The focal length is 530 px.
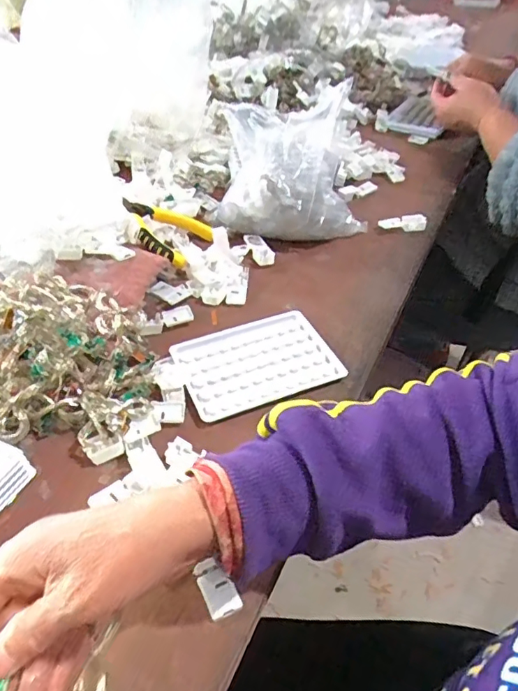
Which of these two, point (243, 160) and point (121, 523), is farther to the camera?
point (243, 160)

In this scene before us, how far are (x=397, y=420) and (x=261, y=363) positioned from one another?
180 mm

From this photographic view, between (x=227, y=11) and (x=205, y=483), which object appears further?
(x=227, y=11)

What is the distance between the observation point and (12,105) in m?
0.804

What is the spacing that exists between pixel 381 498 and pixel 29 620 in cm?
18.5

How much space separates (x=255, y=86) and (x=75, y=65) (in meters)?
0.279

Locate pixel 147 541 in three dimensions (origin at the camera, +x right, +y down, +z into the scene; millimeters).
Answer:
(-52, 91, 246)

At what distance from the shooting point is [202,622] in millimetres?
306

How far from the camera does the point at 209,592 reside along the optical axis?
1.036ft

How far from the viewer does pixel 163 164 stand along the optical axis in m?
0.727

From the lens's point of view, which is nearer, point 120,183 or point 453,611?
point 120,183

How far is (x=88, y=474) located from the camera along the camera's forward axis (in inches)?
15.06

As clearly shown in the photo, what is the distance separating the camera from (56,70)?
0.808m

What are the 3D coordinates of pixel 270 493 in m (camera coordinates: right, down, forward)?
(0.006, 0.076, 0.271)

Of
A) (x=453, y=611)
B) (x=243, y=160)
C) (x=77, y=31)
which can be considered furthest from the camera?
(x=453, y=611)

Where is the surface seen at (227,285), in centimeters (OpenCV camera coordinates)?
(-3.2, -6.1, 53.9)

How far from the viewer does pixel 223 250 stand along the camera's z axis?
0.555 metres

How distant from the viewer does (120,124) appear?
723mm

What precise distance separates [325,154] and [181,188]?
0.633 feet

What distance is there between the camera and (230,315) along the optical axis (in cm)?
51.9

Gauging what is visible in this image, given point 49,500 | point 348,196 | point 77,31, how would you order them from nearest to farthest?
point 49,500
point 348,196
point 77,31

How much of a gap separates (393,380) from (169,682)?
795 millimetres

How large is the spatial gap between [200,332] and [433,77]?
68.1 cm
